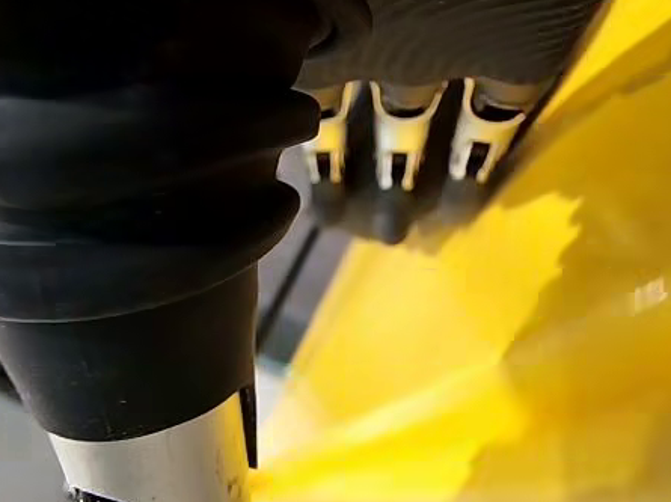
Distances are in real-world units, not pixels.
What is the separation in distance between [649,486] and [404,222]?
0.10m

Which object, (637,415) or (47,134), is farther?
(637,415)

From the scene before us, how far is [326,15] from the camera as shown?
0.207ft

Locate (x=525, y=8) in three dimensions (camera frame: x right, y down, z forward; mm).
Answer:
(32, -40, 77)

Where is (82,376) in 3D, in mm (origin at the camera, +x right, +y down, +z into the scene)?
(-38, 19, 67)

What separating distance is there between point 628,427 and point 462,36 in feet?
0.34

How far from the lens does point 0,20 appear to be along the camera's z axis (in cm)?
4.2

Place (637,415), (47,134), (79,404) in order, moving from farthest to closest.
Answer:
1. (637,415)
2. (79,404)
3. (47,134)

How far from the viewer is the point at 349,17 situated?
0.07 m

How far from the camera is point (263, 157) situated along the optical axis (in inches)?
2.61

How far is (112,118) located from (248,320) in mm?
42

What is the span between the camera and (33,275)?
56 millimetres

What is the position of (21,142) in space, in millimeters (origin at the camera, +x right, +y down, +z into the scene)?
(-33, -11, 48)

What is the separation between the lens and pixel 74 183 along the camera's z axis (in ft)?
0.17

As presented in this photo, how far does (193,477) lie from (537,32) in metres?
0.10

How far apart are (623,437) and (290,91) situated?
118mm

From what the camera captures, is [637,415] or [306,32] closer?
[306,32]

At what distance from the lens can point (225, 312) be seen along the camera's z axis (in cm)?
7.4

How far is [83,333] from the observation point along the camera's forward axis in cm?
6.4

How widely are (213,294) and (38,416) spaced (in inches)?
1.49

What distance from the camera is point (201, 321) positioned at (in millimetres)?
71

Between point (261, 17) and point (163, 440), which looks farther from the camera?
point (163, 440)

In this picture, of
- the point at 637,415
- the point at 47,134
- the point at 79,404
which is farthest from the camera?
the point at 637,415
